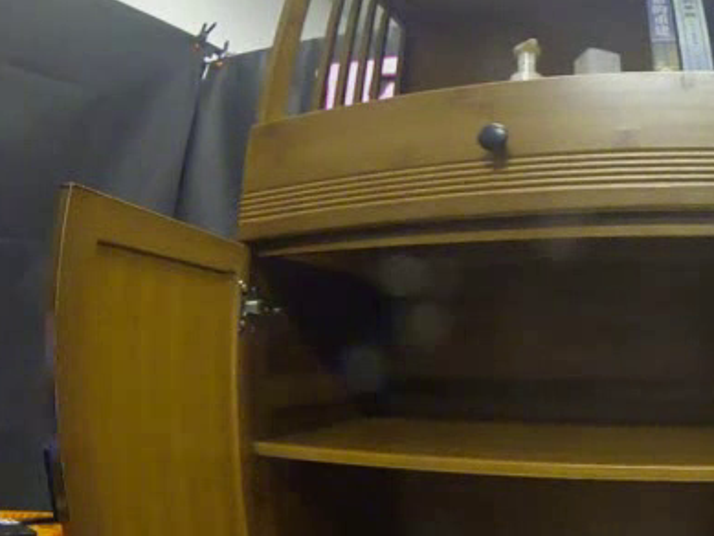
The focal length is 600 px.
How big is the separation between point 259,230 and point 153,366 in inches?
7.35

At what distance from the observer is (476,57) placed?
93.9 centimetres

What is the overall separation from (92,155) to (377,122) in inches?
35.09

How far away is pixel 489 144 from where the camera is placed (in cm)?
48.3

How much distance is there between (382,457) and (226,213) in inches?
37.17

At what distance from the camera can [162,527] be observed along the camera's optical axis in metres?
0.454

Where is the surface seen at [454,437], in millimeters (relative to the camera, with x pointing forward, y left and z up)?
(585, -98, -200)

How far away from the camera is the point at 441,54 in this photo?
0.975 metres

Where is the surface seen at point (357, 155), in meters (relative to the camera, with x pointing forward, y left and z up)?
(0.561, 0.004, 0.122)

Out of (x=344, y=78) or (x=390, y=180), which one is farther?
(x=344, y=78)

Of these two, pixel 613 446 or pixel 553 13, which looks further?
pixel 553 13

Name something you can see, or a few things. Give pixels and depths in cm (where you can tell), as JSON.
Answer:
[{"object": "shelf", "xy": [533, 448]}, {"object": "shoe cabinet", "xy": [533, 167], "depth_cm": 47.7}]

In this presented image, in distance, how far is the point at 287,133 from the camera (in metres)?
0.610

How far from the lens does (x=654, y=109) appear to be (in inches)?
17.38

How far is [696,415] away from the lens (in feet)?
2.255

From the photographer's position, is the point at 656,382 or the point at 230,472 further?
the point at 656,382

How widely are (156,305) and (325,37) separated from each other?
511mm

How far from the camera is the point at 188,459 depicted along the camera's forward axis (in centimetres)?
50.4
